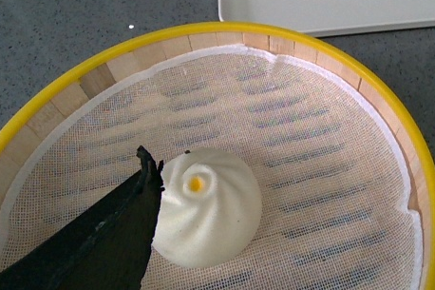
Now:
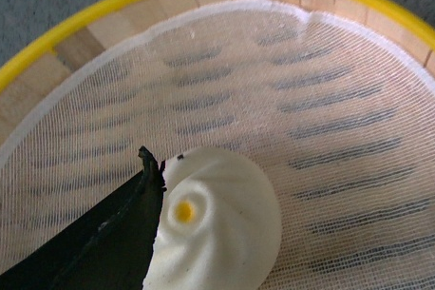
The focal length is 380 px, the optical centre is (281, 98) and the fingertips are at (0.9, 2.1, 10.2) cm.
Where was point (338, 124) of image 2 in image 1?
[299, 134]
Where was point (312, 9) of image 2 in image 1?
[277, 53]
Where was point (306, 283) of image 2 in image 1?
[280, 246]
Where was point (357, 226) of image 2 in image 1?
[316, 204]
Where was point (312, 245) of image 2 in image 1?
[283, 219]
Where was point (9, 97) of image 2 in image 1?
[42, 115]
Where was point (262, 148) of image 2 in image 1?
[243, 153]
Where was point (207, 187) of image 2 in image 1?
[211, 169]
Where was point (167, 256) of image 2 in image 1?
[183, 216]
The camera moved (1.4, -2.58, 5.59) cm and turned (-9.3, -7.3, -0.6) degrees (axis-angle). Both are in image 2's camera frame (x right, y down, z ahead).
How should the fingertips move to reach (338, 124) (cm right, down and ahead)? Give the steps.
In image 1: (299, 134)
Lens distortion: small
With the camera's turn undone = (299, 134) rotated by (9.3, 7.3, 0.6) degrees = (348, 73)
Disparity in y = 73 - 124 = -51 px
Pixels from centre = 73 - 98 = -25 px
Depth = (focal length * move down - pixels from centre * move ahead) / disparity = (380 * (-2.58) - (-25) * 5.59) / (-51) = (-980.4 - (-139.75)) / (-51) = -840.65 / (-51) = 16.5 cm
Right of the camera = (x - centre x) * depth / focal length = (338 - 281) * 16.5 / 380 = 2.5 cm
Down from the camera = (y - centre y) * depth / focal length = (124 - 98) * 16.5 / 380 = 1.1 cm
From the fingertips = (right, down, depth) - fingertips = (2.5, 1.1, 16.5) - (0.9, 2.1, 10.2) = (1.6, -1.0, 6.3) cm
If I closed now, would that point be between the fingertips? no
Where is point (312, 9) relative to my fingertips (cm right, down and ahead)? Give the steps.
In image 1: (277, 53)
Lens distortion: small
With the camera's turn undone = (277, 53) rotated by (9.3, 7.3, 0.6) degrees = (327, -12)
Disparity in y = -12 - 9 = -21 px
Pixels from centre = -12 - 98 = -110 px
Depth = (focal length * move down - pixels from centre * move ahead) / disparity = (380 * (-2.58) - (-110) * 5.59) / (-21) = (-980.4 - (-614.9)) / (-21) = -365.5 / (-21) = 17.4 cm
Right of the camera = (x - centre x) * depth / focal length = (312 - 281) * 17.4 / 380 = 1.4 cm
Down from the camera = (y - centre y) * depth / focal length = (9 - 98) * 17.4 / 380 = -4.1 cm
From the fingertips = (right, down, depth) - fingertips = (1.4, -4.1, 17.4) - (0.9, 2.1, 10.2) = (0.5, -6.2, 7.2) cm
If I closed now, would that point be between the fingertips? no
